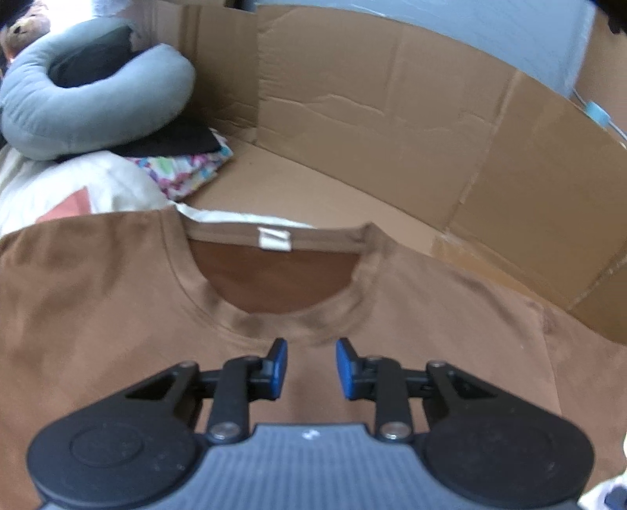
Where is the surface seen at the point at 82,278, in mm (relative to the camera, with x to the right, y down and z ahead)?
(-188, 6, 188)

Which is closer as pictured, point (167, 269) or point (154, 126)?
point (167, 269)

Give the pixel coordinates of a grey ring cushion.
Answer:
(78,102)

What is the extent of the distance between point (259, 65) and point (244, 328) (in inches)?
12.98

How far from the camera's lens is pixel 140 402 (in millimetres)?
62

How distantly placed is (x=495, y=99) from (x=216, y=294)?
1.003ft

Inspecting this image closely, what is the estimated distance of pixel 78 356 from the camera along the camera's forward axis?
0.160m

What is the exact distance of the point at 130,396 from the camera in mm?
67

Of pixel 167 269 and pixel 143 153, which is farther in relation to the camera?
pixel 143 153

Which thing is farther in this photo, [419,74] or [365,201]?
[365,201]

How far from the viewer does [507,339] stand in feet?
0.701

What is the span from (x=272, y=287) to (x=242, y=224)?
72mm

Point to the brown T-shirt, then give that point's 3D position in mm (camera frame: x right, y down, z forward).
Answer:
(98, 297), at (-168, 22, 188)

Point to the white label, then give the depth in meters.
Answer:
[274,239], 0.246 meters

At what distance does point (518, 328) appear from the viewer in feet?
0.723

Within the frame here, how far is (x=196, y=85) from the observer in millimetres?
362

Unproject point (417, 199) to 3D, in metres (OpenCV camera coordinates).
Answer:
(0.133, -0.086, 0.321)

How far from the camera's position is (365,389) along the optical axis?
0.095 meters

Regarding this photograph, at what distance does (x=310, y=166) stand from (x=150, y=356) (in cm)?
31.1

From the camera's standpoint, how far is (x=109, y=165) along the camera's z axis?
0.229 meters
